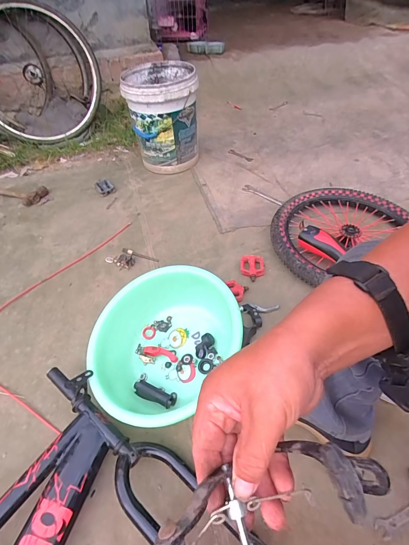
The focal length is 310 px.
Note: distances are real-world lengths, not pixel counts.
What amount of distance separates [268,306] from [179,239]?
41.8cm

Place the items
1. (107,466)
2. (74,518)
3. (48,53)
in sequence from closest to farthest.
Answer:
1. (74,518)
2. (107,466)
3. (48,53)

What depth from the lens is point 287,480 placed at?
0.741 feet

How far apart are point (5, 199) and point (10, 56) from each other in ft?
2.80

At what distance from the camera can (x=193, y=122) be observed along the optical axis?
131.1cm

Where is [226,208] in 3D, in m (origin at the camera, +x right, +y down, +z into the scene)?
(0.089, -0.257, 1.236)

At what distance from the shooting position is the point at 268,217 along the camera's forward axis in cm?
117.2

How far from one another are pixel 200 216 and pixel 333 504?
945 mm

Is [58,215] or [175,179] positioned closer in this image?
[58,215]

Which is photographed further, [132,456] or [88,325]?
[88,325]

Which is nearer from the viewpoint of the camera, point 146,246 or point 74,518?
point 74,518

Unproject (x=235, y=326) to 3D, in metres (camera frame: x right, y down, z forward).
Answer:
(0.067, 0.115, 0.666)

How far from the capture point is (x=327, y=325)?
0.24 metres

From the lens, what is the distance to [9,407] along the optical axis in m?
0.72

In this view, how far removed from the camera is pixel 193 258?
103.7 centimetres

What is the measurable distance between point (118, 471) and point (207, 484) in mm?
460

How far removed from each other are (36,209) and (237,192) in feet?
2.74

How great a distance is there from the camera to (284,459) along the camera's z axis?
0.24 m

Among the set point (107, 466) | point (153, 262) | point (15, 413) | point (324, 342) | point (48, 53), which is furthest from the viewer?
point (48, 53)

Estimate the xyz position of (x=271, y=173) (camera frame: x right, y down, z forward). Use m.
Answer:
(0.295, -0.436, 1.368)

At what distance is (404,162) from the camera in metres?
1.31

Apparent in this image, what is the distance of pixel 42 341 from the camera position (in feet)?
2.75

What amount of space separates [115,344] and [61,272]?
0.39 m
